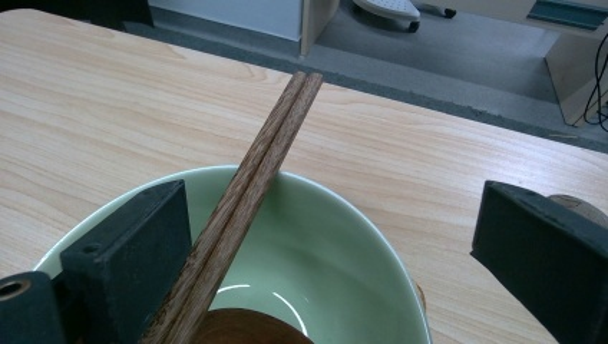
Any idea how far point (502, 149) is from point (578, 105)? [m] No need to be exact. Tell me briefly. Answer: 1.35 m or so.
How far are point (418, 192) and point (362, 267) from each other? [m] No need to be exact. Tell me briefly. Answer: About 0.11 m apart.
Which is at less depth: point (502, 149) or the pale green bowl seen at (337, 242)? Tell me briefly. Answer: The pale green bowl seen at (337, 242) is in front.
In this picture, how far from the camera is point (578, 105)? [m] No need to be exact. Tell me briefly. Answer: Maybe 1.21 m.
